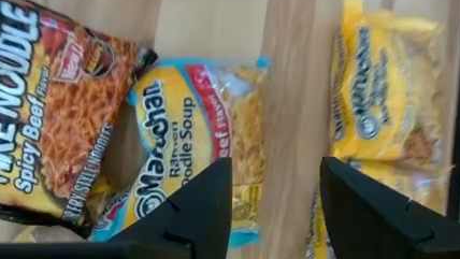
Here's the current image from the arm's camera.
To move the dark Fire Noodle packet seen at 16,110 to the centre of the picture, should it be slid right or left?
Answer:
right
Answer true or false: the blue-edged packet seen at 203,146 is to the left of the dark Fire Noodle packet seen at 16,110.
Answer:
false
